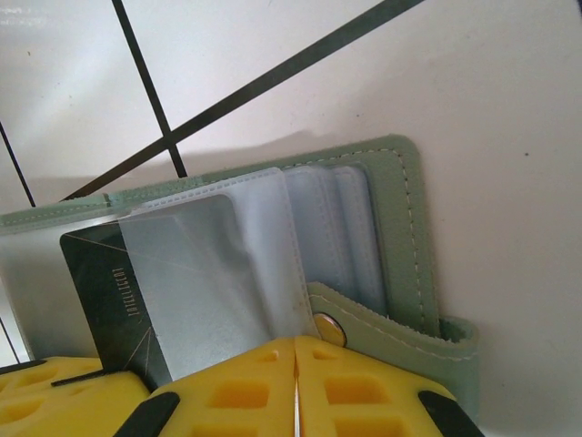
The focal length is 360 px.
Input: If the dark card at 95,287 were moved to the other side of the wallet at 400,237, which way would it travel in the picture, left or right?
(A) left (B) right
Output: B
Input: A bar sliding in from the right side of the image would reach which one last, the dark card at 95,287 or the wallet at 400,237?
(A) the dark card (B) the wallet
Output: A
